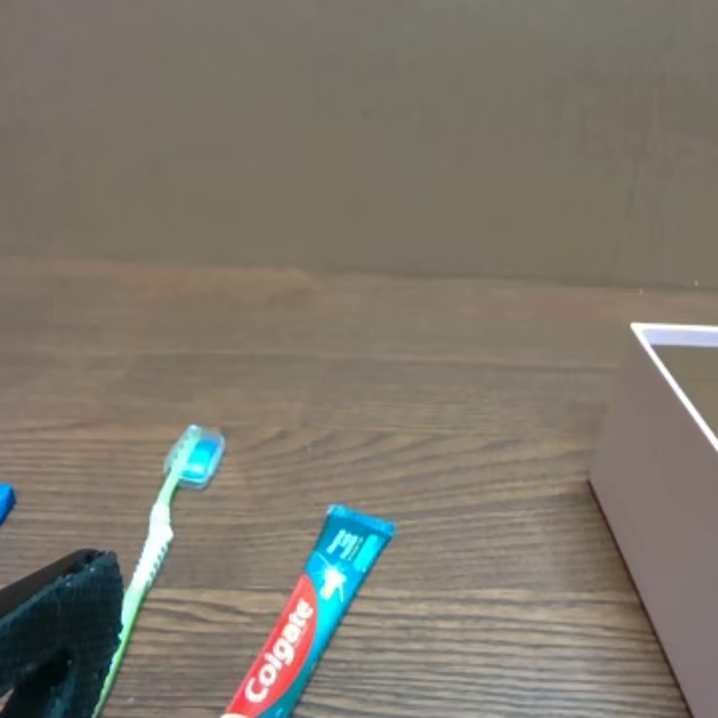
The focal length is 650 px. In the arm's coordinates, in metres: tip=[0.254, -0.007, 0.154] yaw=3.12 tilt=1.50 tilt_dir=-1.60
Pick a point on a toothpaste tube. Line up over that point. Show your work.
Toothpaste tube: pixel (356, 535)
Going straight down, the gripper lands: below the picture
Error right in the picture ≈ -0.020 m
Error up in the picture ≈ 0.165 m
Picture right, in the arm's axes = (cos(yaw), sin(yaw)) = (cos(3.12), sin(3.12)) = (-1.000, 0.022)
Picture up, in the arm's axes = (-sin(yaw), cos(yaw)) = (-0.022, -1.000)
Move = error right × picture right + error up × picture up = -0.020 × (-1.000, 0.022) + 0.165 × (-0.022, -1.000) = (0.016, -0.165) m
Goal = tip + move = (0.254, -0.007) + (0.016, -0.165) = (0.270, -0.172) m
Distance to move = √(0.016² + (-0.165)²) = 0.166 m
Lined up before moving (within 0.02 m)? 0.166 ≥ 0.02, so no
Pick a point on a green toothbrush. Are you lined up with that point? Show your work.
Green toothbrush: pixel (196, 451)
Going straight down, the gripper lands: below the picture
Error right in the picture ≈ -0.113 m
Error up in the picture ≈ 0.220 m
Picture right, in the arm's axes = (cos(yaw), sin(yaw)) = (cos(3.12), sin(3.12)) = (-1.000, 0.022)
Picture up, in the arm's axes = (-sin(yaw), cos(yaw)) = (-0.022, -1.000)
Move = error right × picture right + error up × picture up = -0.113 × (-1.000, 0.022) + 0.220 × (-0.022, -1.000) = (0.108, -0.222) m
Goal = tip + move = (0.254, -0.007) + (0.108, -0.222) = (0.362, -0.229) m
Distance to move = √(0.108² + (-0.222)²) = 0.247 m
Lined up (within 0.02 m)? 0.247 ≥ 0.02, so no
